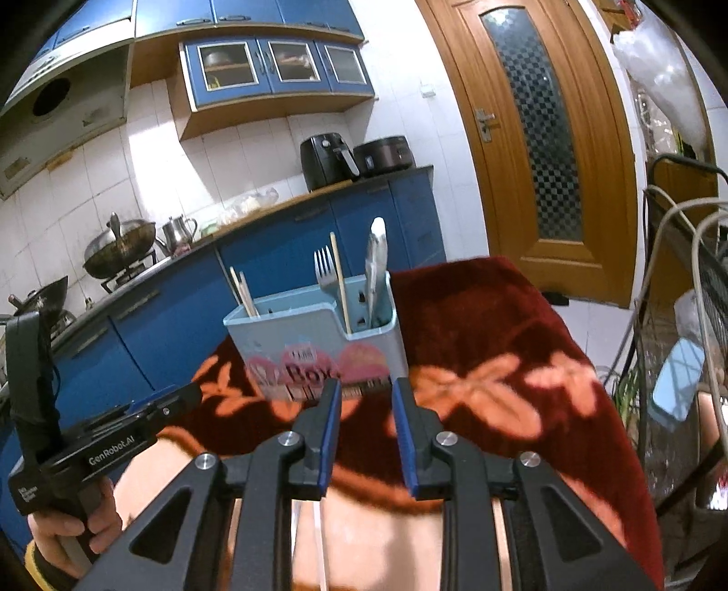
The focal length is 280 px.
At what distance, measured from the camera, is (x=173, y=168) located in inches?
36.27

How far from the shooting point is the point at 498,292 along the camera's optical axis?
0.376 m

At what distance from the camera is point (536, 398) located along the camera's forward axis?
8.38 inches

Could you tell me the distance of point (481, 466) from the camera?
0.065 meters

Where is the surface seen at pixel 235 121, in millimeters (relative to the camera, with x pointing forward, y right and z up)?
(1017, -635, 956)

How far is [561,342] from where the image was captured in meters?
0.265

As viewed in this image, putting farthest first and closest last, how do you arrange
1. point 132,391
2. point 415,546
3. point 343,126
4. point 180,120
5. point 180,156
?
point 343,126, point 180,156, point 180,120, point 132,391, point 415,546

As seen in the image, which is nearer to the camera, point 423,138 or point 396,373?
point 396,373

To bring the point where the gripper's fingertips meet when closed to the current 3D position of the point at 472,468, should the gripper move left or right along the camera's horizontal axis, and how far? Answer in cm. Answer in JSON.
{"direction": "right", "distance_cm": 2.9}

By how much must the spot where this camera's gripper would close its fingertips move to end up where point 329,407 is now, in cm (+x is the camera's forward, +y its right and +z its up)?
(-3.0, -1.4, 0.2)

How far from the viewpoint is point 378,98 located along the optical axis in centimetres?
132.5

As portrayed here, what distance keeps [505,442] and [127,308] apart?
0.845 m

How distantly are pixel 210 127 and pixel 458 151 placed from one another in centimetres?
127.5

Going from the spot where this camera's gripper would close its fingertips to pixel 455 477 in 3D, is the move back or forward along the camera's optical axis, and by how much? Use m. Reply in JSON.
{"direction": "back", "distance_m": 0.067}

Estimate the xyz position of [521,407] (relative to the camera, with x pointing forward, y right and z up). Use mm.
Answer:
(212, 140, -82)

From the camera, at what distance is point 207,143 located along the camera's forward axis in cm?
100.7

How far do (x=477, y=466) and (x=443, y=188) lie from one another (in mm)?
1639

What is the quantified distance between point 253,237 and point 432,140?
1156 millimetres

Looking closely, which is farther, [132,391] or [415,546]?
[132,391]

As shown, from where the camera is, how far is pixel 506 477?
65mm

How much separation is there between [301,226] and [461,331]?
0.761 metres

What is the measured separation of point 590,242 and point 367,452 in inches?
57.72

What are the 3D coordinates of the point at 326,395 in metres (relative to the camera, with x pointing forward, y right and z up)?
(0.107, -0.015, -0.032)

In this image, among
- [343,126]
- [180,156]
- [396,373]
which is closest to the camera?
[396,373]

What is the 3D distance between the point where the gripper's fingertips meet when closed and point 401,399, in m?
0.028

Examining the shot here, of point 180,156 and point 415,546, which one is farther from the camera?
point 180,156

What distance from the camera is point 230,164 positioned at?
112.5cm
